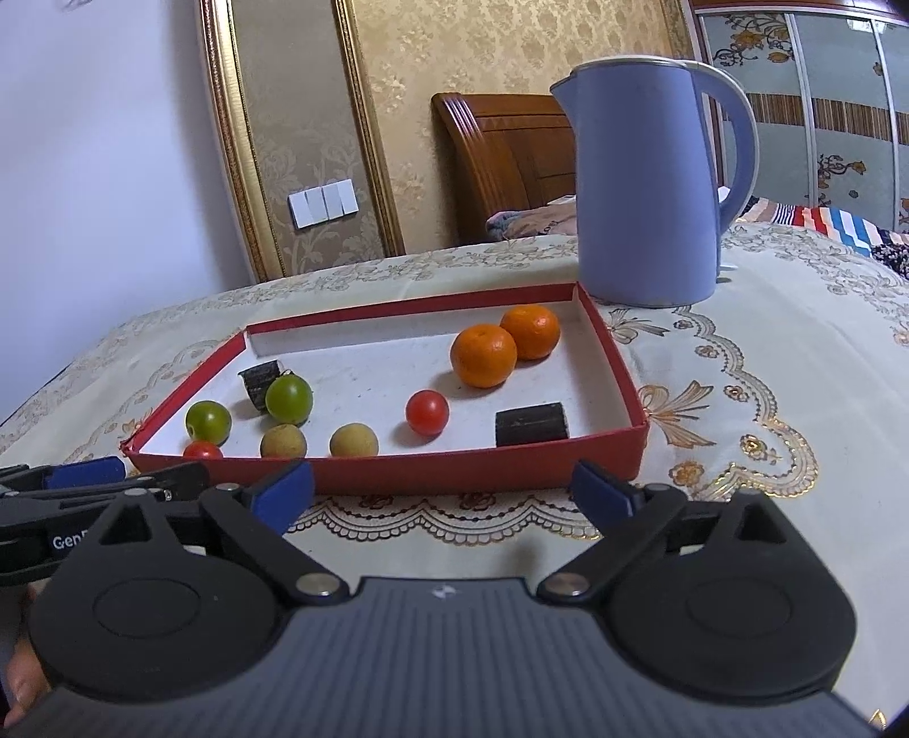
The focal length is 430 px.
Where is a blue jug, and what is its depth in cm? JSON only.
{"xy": [651, 213], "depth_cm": 32.6}
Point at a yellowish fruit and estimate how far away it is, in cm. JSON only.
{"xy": [355, 439], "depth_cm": 22.4}
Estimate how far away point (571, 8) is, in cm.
135.3
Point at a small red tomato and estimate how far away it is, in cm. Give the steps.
Position in the image: (427, 408)
Edges: (427, 389), (427, 436)
Size in pixels = 436 − 389 = 47 px
Actual size ≈ 2.7 cm
Depth = focal length × actual size ÷ size in pixels = 430 × 2.7 ÷ 47 = 24.7 cm
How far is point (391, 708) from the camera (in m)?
0.034
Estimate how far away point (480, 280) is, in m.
0.497
